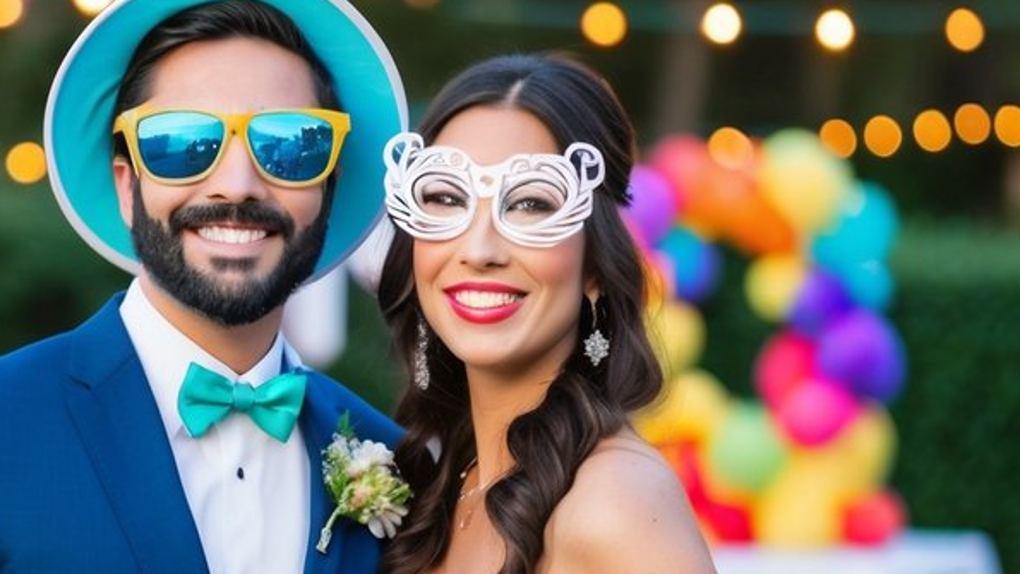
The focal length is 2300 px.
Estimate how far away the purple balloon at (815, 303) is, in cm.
755.5
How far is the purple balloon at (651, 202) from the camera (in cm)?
737.5
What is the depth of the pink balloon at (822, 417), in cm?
749.2
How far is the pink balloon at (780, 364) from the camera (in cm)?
769.5
